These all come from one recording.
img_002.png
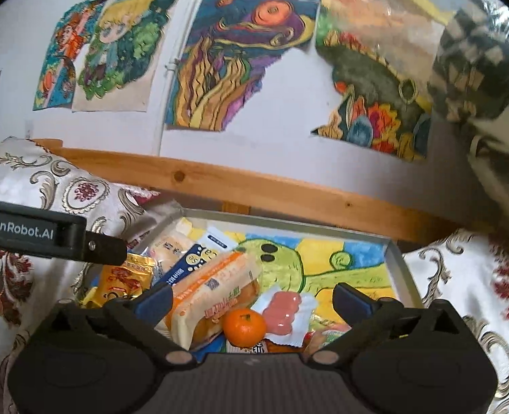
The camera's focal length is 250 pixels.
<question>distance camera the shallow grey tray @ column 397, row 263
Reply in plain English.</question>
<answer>Approximately 302 mm.</answer>
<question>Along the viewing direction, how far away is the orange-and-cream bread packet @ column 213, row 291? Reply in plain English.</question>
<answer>204 mm, roughly.</answer>
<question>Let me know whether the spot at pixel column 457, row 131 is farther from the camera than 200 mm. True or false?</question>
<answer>True.</answer>
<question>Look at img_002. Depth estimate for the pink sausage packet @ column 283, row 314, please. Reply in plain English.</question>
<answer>224 mm or so.</answer>
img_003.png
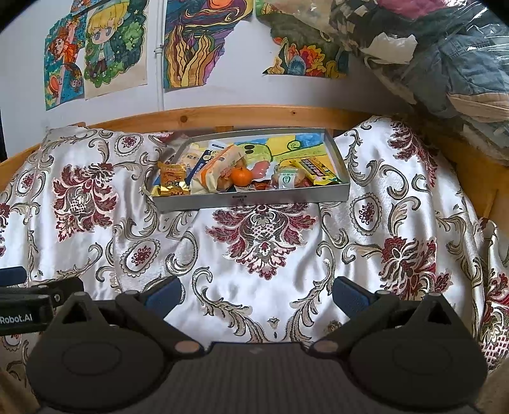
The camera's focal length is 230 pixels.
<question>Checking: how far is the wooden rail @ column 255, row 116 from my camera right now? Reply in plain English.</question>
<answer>Somewhere near 549 mm.</answer>
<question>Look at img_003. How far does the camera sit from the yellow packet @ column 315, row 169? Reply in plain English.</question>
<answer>Roughly 422 mm from the viewpoint.</answer>
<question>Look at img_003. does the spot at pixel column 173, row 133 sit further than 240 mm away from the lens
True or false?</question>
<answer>True.</answer>
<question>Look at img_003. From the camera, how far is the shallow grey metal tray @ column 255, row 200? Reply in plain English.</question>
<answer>The shallow grey metal tray @ column 255, row 200 sits about 387 mm away.</answer>
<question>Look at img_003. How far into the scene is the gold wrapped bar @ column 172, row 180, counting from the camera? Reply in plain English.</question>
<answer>It's roughly 413 mm from the lens.</answer>
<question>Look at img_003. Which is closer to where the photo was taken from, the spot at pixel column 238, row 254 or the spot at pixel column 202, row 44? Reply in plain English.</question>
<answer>The closer one is the spot at pixel column 238, row 254.</answer>
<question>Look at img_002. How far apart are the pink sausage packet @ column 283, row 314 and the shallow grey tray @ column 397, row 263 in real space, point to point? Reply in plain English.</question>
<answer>About 191 mm apart.</answer>
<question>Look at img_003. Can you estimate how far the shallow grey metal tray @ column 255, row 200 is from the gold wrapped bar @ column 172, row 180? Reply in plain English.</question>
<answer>That's roughly 161 mm.</answer>
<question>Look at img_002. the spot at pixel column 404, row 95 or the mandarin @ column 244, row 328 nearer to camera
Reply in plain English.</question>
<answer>The mandarin @ column 244, row 328, I think.</answer>
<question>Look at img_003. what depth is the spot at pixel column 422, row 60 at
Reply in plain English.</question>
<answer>Looks like 251 mm.</answer>
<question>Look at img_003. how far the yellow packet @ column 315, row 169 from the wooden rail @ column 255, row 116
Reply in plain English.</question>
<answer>The distance is about 236 mm.</answer>
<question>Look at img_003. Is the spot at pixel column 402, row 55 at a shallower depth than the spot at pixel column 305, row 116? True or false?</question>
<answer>True.</answer>
